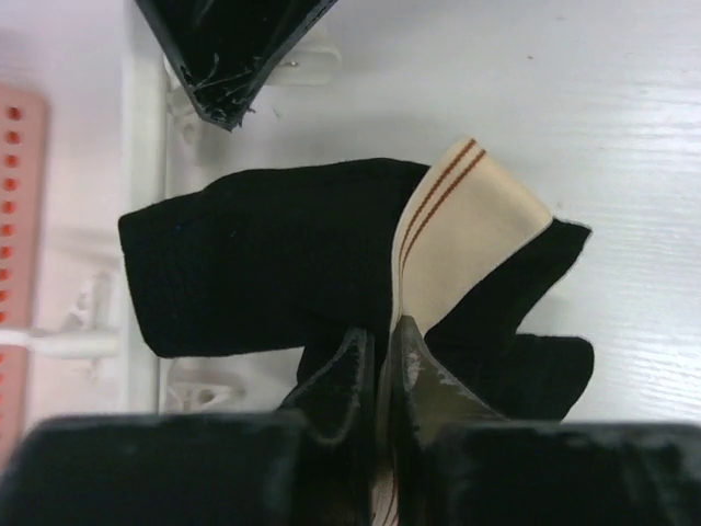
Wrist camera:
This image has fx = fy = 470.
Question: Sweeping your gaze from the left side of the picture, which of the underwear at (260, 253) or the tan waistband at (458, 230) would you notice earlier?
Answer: The underwear.

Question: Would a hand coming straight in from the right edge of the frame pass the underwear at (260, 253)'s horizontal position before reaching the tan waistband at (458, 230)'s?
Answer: No.

